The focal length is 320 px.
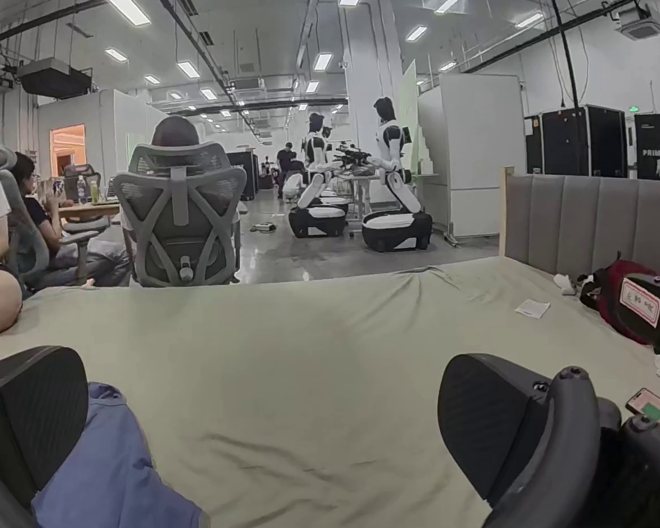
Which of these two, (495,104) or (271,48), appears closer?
(495,104)

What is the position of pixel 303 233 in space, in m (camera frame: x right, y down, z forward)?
(-0.319, -0.379, 3.968)

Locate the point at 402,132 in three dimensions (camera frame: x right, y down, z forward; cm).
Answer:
(74.3, -123.0, 292.4)

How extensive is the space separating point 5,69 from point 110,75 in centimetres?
253.7

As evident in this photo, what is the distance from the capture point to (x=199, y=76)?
6.327 meters

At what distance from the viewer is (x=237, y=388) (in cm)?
60.7

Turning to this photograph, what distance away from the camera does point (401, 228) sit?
3114 mm

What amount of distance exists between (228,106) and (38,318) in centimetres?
723.3

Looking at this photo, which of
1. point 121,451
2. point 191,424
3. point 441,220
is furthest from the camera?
point 441,220

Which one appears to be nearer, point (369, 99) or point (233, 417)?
point (233, 417)

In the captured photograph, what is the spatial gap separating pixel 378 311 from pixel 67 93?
25.212ft

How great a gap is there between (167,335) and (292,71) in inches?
317.00

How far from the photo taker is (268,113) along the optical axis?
6.971 m

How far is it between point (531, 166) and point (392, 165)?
9.154 ft

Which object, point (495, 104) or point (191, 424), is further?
point (495, 104)

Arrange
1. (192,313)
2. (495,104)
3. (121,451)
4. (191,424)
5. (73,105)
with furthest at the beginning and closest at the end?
(73,105) → (495,104) → (192,313) → (191,424) → (121,451)

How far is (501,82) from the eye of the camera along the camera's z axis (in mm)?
2814

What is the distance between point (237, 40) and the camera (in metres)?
6.056

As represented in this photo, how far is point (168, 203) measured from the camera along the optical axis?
1.056 metres

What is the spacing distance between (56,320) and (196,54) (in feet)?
24.223

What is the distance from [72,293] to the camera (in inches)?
38.79

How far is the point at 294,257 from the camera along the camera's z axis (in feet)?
10.570

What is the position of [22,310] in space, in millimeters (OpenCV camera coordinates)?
(-1051, 233, 778)
